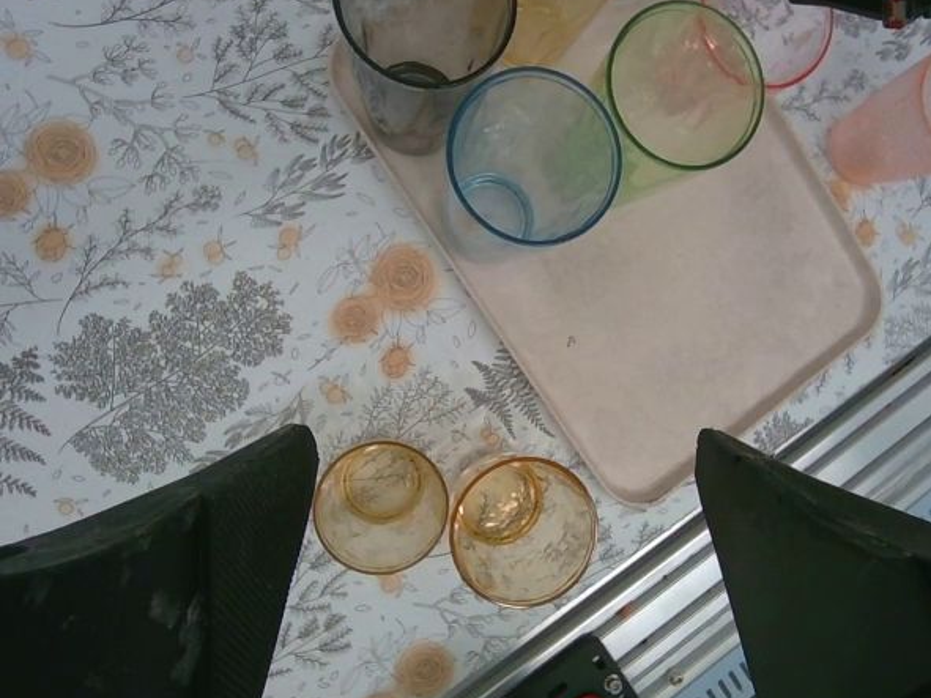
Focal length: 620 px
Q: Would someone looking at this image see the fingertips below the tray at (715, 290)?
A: yes
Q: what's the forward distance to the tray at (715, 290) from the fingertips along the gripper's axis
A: 0.252 metres
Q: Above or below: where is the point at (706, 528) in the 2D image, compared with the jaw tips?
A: below
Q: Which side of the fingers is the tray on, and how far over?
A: right: 0.155 metres
